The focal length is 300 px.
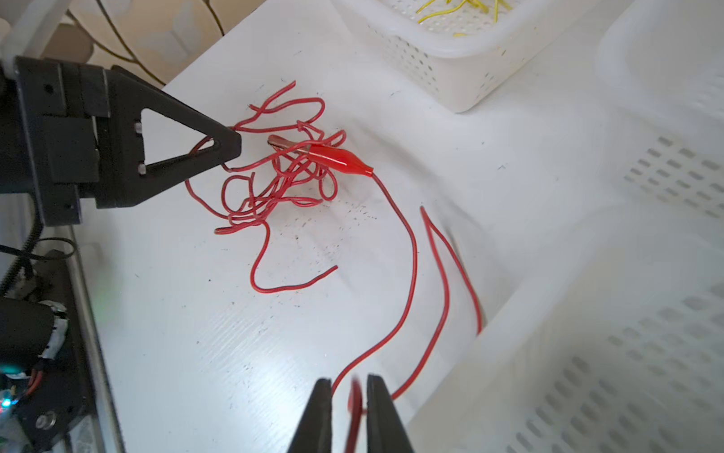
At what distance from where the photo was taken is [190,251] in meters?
0.312

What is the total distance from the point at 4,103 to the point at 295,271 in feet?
0.654

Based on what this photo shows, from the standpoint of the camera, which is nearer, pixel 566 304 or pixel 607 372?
pixel 566 304

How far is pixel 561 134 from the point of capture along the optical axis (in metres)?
0.264

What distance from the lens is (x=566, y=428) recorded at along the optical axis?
0.187 m

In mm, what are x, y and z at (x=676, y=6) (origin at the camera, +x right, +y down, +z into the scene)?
(172, -113, 171)

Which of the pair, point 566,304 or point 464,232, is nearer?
point 566,304

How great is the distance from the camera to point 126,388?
27.2 cm

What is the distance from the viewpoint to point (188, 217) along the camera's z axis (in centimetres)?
33.1

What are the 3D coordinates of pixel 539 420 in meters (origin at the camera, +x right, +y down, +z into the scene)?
(0.108, 0.111, 0.191)

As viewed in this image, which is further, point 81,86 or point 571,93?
point 571,93

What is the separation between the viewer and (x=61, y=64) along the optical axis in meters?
0.116

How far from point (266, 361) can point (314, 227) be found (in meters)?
0.116

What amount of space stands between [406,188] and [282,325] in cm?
15.8

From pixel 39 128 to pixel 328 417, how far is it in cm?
15.0

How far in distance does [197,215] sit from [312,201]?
0.138m

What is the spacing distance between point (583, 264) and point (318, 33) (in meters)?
0.400

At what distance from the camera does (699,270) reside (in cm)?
12.9

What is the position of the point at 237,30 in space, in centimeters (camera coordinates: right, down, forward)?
(-19.2, -28.1, 44.9)

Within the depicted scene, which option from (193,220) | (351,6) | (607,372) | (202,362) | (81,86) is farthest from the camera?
(193,220)

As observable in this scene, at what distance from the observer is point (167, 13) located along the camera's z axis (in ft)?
1.474

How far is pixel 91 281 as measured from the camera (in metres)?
0.331

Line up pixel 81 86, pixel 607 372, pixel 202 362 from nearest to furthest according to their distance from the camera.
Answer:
pixel 81 86 → pixel 607 372 → pixel 202 362
